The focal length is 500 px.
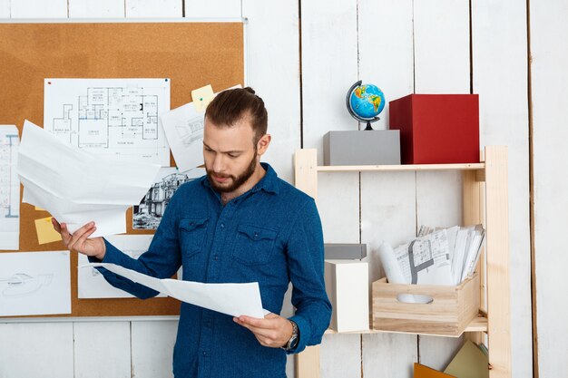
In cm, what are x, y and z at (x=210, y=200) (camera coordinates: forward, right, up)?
(132, -19, -3)

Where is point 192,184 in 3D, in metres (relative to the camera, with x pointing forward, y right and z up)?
(1.40, -0.25, 0.01)

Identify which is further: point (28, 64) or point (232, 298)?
point (28, 64)

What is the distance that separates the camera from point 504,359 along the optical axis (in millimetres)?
1478

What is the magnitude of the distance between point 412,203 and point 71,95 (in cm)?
121

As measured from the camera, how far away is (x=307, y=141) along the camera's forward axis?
1.71 meters

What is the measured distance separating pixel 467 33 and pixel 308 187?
0.80m

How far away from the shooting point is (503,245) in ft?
4.86

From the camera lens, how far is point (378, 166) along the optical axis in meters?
1.50

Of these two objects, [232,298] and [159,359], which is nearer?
[232,298]

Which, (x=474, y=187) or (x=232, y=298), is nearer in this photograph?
(x=232, y=298)

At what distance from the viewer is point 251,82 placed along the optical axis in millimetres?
1711

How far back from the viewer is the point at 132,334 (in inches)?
66.9

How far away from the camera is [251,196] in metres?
1.29

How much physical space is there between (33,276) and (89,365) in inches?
14.0

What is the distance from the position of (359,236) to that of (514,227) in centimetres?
53

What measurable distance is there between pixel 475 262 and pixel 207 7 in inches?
47.5

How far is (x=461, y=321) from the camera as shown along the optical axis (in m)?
1.43

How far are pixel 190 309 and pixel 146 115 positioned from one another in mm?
698

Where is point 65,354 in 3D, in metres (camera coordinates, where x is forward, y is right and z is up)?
(1.70, -0.74, -0.56)

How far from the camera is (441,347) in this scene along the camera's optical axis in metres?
1.72
